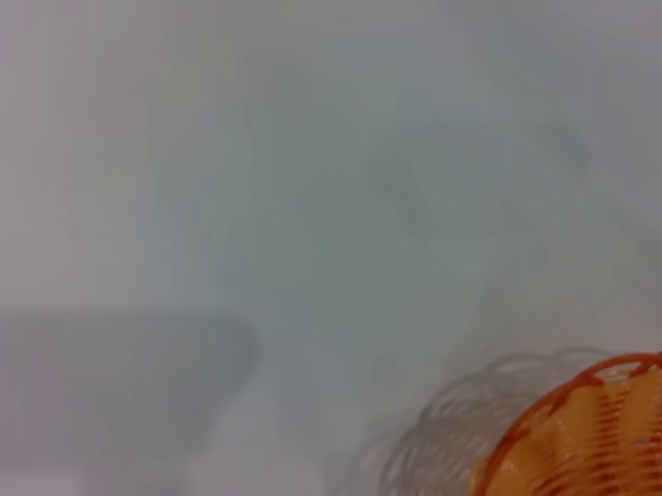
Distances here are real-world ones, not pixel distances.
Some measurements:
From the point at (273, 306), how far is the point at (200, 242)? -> It's about 3.8 cm.
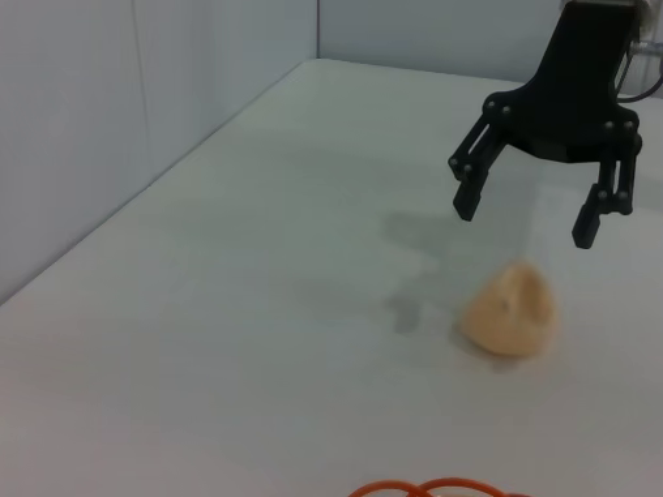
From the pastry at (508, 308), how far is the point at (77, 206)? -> It's about 32.4 cm.
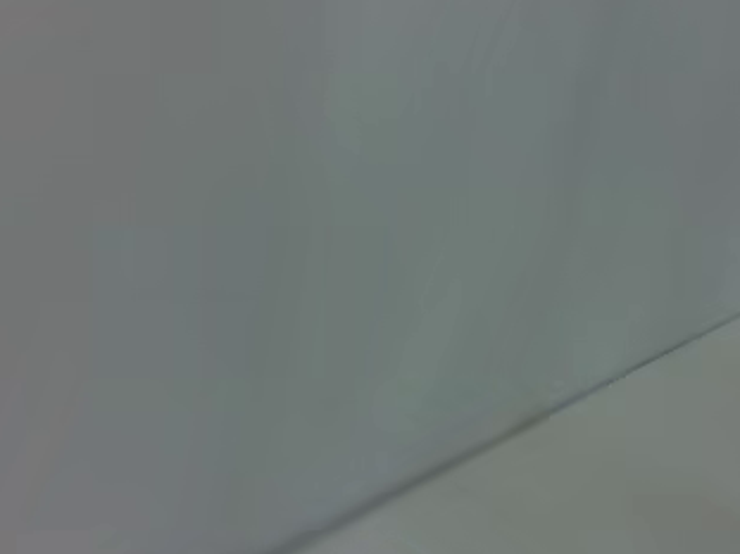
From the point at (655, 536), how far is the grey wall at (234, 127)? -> It's about 28.2 cm.
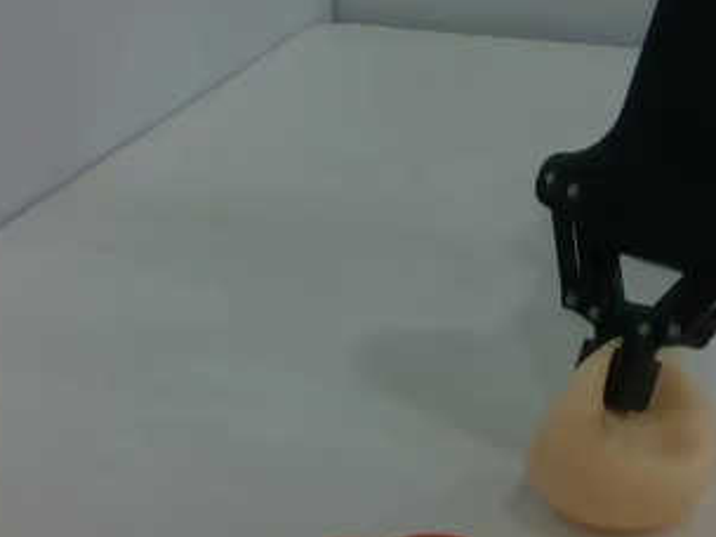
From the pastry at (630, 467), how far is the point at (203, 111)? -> It's about 44.1 cm.
